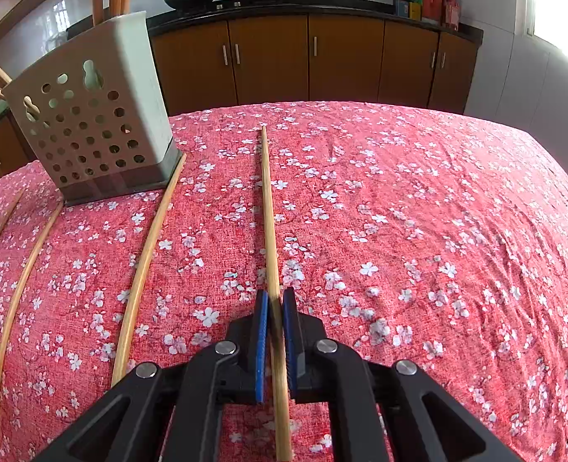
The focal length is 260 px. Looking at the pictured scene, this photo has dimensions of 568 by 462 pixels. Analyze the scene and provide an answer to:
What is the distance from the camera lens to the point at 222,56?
3.302ft

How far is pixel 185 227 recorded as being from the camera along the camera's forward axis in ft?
0.55

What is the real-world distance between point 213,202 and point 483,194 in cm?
24.3

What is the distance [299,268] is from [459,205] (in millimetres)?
148

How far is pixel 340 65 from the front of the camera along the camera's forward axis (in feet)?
3.69

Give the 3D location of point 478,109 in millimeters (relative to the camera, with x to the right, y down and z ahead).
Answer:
(1323, -823, 1220)

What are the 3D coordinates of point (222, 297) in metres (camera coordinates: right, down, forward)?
(-0.033, 0.036, 0.133)

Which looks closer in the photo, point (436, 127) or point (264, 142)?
point (264, 142)

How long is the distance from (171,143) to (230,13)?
112.4cm

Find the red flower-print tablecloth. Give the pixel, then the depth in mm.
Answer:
(422, 221), 166 mm

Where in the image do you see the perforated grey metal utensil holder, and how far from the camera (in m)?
(97, 129), 0.144 m

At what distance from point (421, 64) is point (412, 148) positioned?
1.42m

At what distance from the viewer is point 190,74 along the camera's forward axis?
1.04m

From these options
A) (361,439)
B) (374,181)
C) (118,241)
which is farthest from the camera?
(374,181)

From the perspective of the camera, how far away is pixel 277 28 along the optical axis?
0.94 m

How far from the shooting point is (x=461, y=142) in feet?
0.83

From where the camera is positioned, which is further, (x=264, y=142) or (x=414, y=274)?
(x=264, y=142)

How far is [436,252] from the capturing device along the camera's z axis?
14.7 centimetres

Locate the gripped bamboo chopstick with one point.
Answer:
(272, 229)

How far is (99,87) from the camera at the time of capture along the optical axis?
120 millimetres
